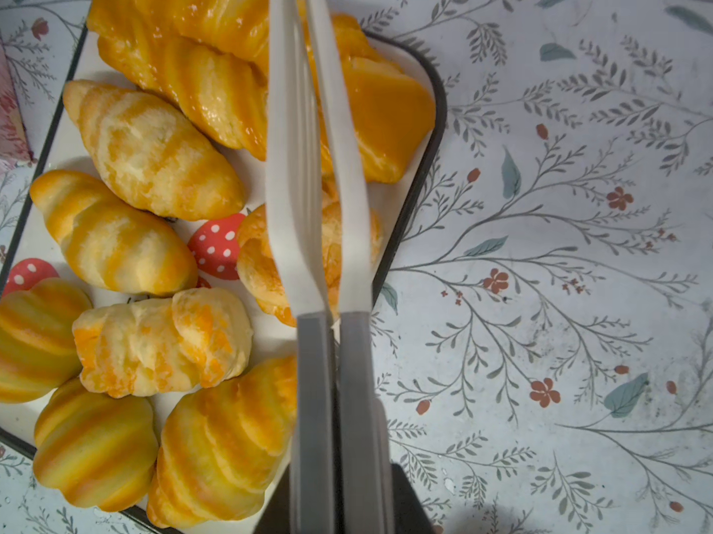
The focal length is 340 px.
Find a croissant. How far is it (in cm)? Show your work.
Location: (160, 165)
Endpoints: (73, 81), (215, 218)
Span in the image = √((215 − 73)² + (218 − 81)²) = 197 px
Physical span ≈ 12.8 cm
Distance = focal length × physical span / span in the image = 340 × 12.8 / 197 = 22.1 cm
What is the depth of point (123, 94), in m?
0.217
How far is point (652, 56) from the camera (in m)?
0.214
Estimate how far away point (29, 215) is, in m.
0.253
